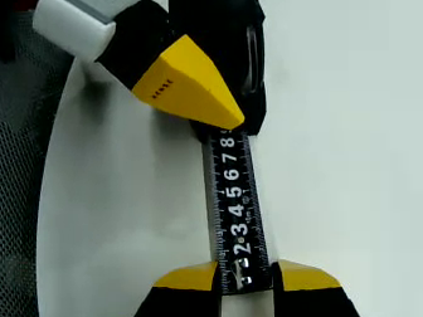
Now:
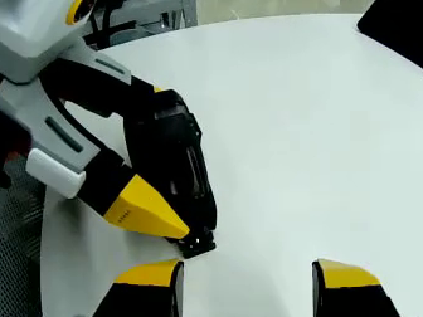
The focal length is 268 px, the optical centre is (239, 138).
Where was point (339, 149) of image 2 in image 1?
[408, 77]
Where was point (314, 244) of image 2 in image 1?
[368, 177]
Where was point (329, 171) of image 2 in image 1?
[395, 98]
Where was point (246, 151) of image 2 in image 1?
[305, 54]
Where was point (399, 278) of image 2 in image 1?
out of view
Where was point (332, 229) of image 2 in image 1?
[391, 165]
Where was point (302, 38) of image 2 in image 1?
out of view
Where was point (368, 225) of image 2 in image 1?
out of view
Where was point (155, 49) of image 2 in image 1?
out of view
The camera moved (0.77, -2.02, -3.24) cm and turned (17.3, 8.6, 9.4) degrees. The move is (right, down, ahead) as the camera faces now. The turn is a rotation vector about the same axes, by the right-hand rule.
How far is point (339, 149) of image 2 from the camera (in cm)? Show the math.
Same point in image 1: (408, 77)
Lens distortion: too large to triangulate
Estimated depth ~ 24.7 cm
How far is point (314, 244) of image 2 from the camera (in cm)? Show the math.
Same point in image 1: (368, 177)
Lens distortion: too large to triangulate
Estimated depth ~ 17.7 cm
